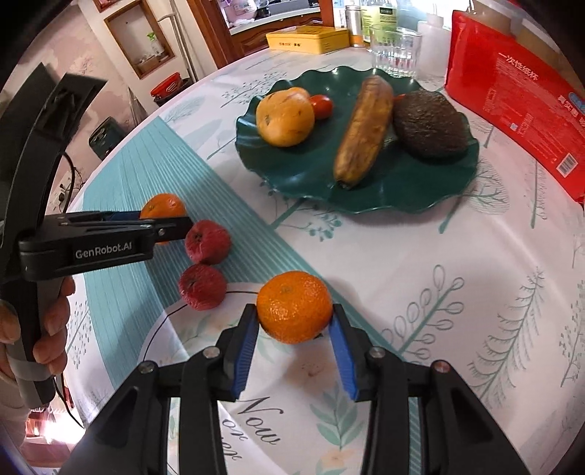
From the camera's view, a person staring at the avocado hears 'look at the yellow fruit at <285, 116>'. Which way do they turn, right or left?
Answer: left
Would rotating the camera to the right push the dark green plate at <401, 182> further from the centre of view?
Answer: no
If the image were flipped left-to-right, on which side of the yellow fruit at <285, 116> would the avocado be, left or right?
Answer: left
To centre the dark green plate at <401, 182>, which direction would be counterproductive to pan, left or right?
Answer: left
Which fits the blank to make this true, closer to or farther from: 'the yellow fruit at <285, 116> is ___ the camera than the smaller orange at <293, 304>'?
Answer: farther from
